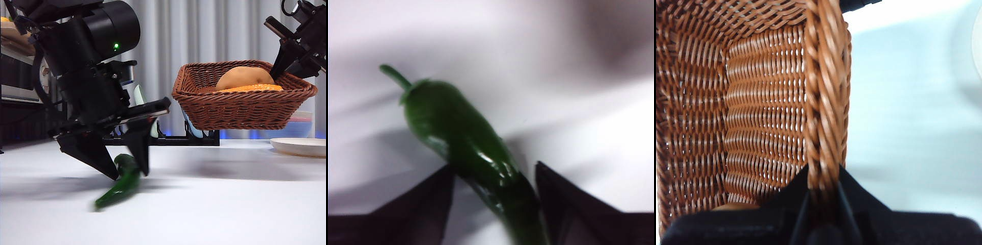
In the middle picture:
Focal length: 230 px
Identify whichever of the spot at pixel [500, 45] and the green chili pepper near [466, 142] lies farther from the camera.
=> Measured from the camera, the farther of the spot at pixel [500, 45] and the green chili pepper near [466, 142] is the spot at pixel [500, 45].
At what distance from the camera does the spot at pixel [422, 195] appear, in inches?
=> The z-distance from the camera to the spot at pixel [422, 195] is 3.6 inches.
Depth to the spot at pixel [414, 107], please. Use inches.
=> The range from the camera to the spot at pixel [414, 107] is 4.2 inches.
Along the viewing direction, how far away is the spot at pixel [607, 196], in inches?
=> Looking through the camera, the spot at pixel [607, 196] is about 5.8 inches away.
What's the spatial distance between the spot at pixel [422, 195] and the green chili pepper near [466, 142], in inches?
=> A straight line from the spot at pixel [422, 195] to the green chili pepper near [466, 142] would be 1.1 inches long.
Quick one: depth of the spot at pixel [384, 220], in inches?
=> The camera sees the spot at pixel [384, 220] at a depth of 2.5 inches.
